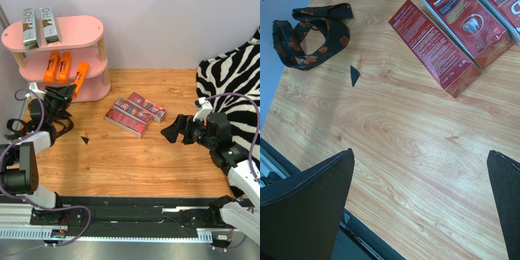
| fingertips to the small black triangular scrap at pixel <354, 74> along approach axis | 13.2 inches. |
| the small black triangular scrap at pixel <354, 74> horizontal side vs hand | Left. |
